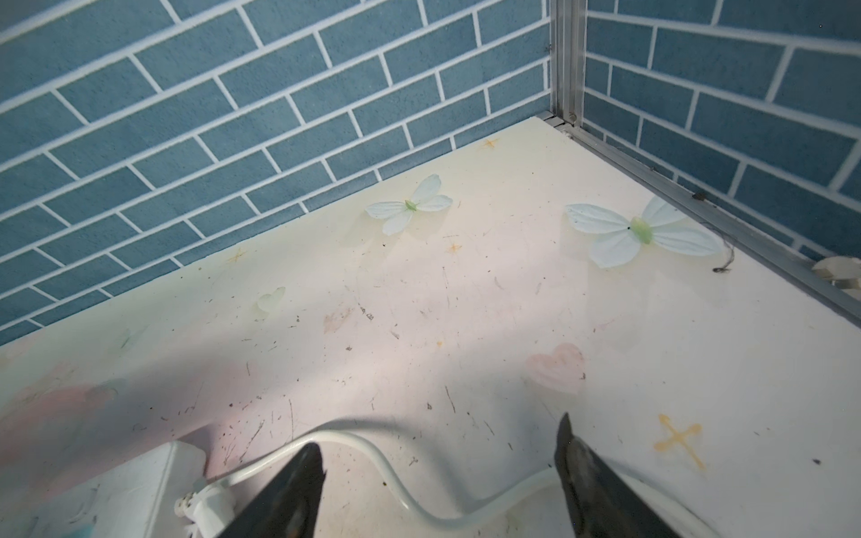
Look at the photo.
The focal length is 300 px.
You're looking through the wrist camera. How would you move to aim straight at the white power strip near [121, 505]? Give it in cm. A rough figure will do. Use a full sentence. Answer: Depth aside, aligning with the white power strip near [121, 505] needs a move of 20 centimetres to the left and 12 centimetres down.
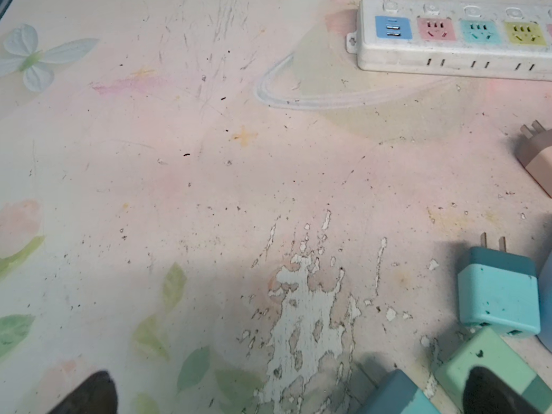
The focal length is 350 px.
You're looking through the wrist camera. How would you move to aim straight at the square white power strip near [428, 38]? Give it in cm. A rough figure will do. Use a full sentence. Answer: Depth aside, aligning with the square white power strip needs a move of 13 centimetres to the right and 4 centimetres up.
